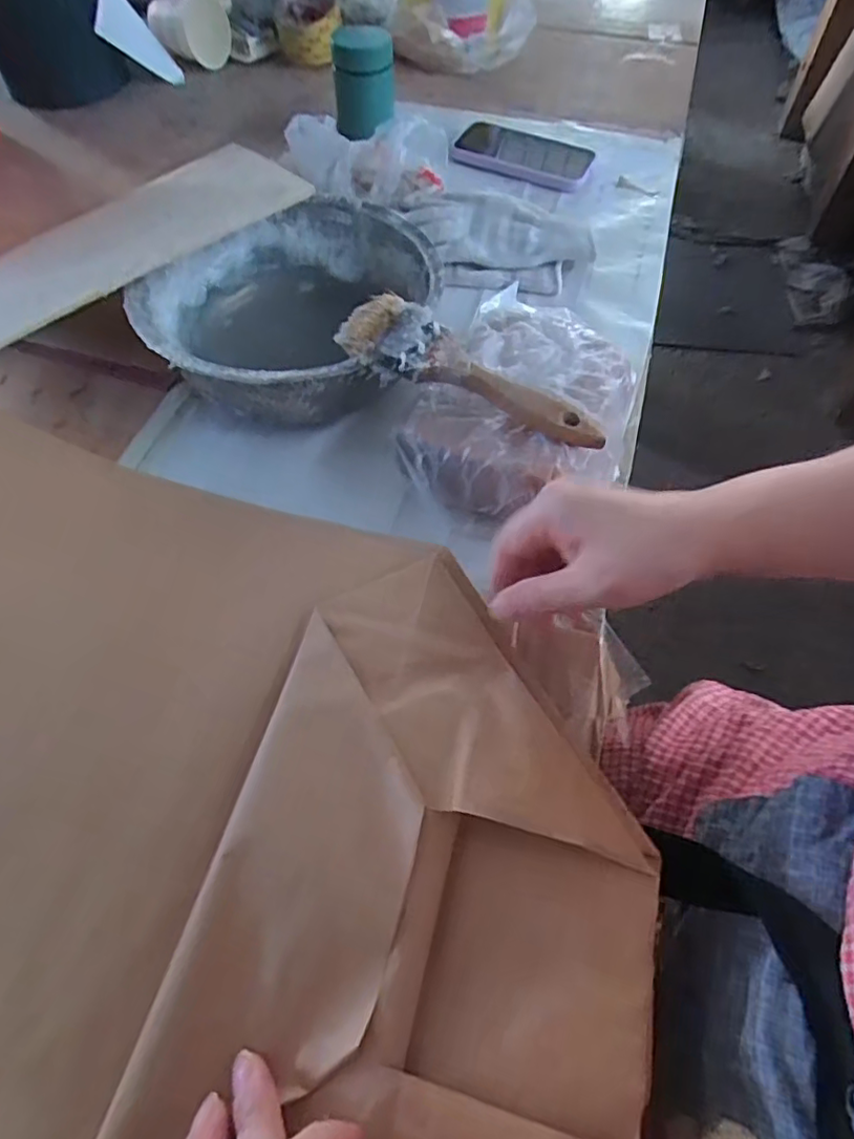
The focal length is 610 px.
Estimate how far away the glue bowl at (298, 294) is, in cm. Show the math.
Edges: (170, 368), (432, 244)
True span across the line of sight ≈ 22.3 cm
Span in the image = √((432 - 170)² + (368 - 244)²) = 290 px
Depth = focal length · true span / span in the image = 610 · 22.3 / 290 = 46.9 cm
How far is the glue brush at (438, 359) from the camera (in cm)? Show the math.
Edges: (341, 323), (605, 441)
True span across the line of sight ≈ 18.1 cm
Span in the image = √((605 - 341)² + (441 - 323)²) = 289 px
Depth = focal length · true span / span in the image = 610 · 18.1 / 289 = 38.2 cm
